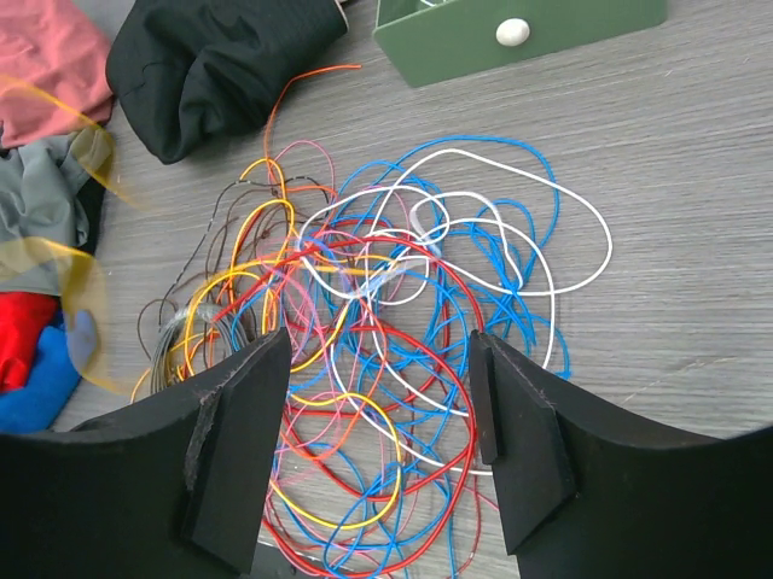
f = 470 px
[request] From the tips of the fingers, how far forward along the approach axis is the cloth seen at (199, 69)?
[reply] Around 30.6 cm
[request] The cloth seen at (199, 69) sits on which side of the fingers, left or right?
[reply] Left
